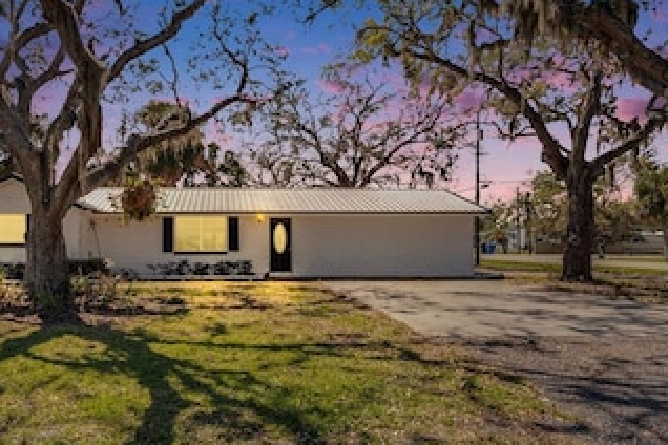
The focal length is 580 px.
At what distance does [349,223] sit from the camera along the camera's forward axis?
78.7 feet

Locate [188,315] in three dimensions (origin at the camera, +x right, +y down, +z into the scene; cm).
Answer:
(-321, 204, 1223)

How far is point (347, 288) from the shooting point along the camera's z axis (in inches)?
743

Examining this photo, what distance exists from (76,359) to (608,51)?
12.5 m

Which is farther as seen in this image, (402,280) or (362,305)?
(402,280)

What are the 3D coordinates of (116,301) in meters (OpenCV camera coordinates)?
(-5.47, 1.98, 13.86)

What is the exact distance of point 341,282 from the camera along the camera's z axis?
852 inches

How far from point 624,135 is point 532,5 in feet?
34.1

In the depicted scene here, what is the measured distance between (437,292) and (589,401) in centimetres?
1133

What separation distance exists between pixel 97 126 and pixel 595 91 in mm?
15240

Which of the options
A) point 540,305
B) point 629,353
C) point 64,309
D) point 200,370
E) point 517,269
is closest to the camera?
point 200,370

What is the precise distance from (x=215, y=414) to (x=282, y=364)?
7.21ft

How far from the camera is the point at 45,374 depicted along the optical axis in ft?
22.8

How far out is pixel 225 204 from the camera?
912 inches

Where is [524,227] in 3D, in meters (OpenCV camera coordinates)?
(19.10, 0.71, 64.12)

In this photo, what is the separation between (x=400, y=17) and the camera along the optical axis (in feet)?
55.9

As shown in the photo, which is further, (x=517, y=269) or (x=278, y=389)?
(x=517, y=269)

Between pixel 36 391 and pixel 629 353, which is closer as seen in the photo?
pixel 36 391

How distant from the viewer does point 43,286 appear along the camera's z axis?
42.7 ft

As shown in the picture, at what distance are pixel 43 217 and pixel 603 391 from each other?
11847 millimetres

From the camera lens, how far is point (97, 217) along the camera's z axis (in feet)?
72.5

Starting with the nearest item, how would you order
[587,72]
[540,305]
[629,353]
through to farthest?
[629,353] < [540,305] < [587,72]

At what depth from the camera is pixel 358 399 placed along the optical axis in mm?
6142
